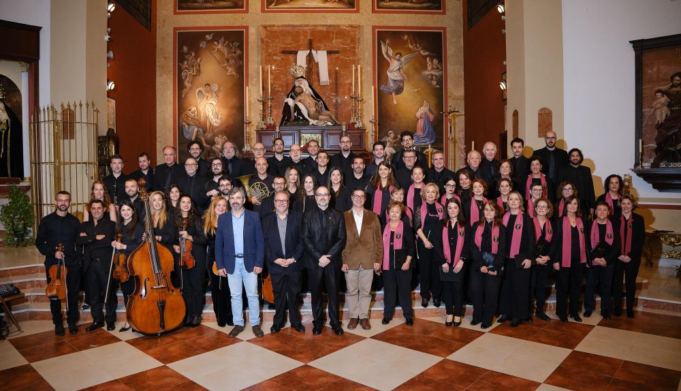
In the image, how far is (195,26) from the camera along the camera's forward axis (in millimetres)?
12852

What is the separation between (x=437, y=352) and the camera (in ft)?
14.0

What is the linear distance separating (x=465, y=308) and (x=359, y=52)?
9.10m

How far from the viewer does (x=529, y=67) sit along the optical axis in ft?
26.7

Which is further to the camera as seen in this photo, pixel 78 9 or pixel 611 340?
pixel 78 9

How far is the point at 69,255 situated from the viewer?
16.1 feet

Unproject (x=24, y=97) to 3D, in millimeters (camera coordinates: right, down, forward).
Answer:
(-5580, -1740, 8297)

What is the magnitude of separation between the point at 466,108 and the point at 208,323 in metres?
9.72

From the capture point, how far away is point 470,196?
5465 mm

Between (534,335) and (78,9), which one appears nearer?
(534,335)

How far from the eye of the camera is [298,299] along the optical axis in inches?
219

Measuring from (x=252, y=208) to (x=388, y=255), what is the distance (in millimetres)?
1768

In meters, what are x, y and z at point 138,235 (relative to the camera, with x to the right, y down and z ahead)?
(-2.08, 0.41, 4.84)

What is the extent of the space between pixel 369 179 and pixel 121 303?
3283 millimetres

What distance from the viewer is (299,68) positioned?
1192cm

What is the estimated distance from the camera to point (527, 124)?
8117 millimetres

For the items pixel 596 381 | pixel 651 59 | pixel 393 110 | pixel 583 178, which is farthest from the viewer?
pixel 393 110

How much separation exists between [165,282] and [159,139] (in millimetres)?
9234

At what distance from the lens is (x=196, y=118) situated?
41.8ft

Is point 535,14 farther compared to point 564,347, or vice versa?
point 535,14

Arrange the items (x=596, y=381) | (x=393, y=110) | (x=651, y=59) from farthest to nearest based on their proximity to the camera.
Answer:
(x=393, y=110)
(x=651, y=59)
(x=596, y=381)

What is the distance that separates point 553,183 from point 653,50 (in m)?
3.23

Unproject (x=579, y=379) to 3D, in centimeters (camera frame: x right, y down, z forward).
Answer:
(187, 145, 368)
